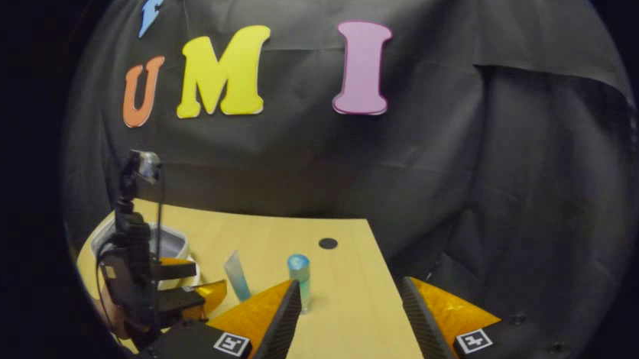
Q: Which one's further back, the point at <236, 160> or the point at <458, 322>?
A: the point at <236, 160>
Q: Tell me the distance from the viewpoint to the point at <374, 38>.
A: 25.5 inches
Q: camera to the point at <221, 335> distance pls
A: 2.8 inches
